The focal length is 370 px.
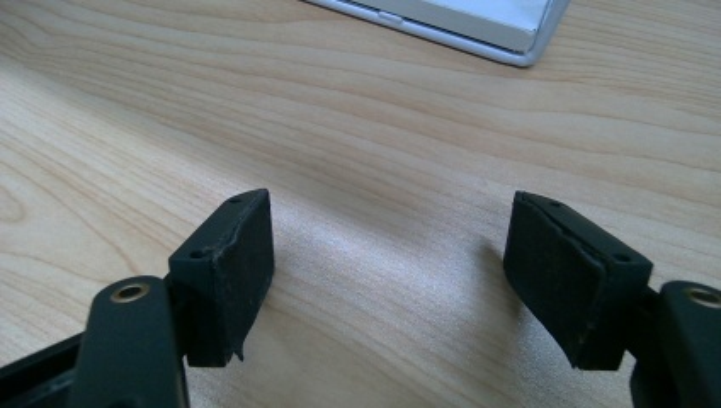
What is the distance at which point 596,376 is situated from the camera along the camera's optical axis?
87mm

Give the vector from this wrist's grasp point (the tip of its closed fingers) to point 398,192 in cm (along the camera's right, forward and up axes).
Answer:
(0.3, 0.4, 1.0)

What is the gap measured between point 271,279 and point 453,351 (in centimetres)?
5.2

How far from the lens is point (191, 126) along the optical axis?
129 mm

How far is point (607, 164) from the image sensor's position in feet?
0.400

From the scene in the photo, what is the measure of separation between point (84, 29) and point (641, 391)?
21.4 centimetres

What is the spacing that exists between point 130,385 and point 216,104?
0.357 feet

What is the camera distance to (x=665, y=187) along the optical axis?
0.387ft

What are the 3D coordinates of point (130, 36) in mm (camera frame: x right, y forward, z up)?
(-95, 151, 69)

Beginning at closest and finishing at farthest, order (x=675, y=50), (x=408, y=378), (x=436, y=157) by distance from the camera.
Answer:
(x=408, y=378), (x=436, y=157), (x=675, y=50)

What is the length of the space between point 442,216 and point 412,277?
22mm

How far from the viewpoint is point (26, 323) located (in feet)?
0.318

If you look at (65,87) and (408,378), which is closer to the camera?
(408,378)

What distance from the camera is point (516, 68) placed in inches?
5.63

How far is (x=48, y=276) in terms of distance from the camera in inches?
4.06

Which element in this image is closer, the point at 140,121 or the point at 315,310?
the point at 315,310

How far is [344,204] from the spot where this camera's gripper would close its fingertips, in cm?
1.5

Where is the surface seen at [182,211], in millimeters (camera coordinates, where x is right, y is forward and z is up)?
(-54, 113, -2)

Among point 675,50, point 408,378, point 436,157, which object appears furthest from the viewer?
point 675,50

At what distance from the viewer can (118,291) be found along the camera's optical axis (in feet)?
0.202

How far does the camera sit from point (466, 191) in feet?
0.384

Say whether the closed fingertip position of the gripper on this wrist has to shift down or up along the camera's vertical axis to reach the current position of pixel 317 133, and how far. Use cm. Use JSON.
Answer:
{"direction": "up", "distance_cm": 3.1}

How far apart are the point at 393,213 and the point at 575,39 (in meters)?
0.113

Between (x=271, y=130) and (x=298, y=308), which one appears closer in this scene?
(x=298, y=308)

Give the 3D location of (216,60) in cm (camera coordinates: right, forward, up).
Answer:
(-5.6, 14.5, 5.6)

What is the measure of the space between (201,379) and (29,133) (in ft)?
0.355

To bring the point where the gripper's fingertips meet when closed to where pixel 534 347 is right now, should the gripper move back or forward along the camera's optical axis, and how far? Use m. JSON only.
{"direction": "back", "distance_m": 0.018}
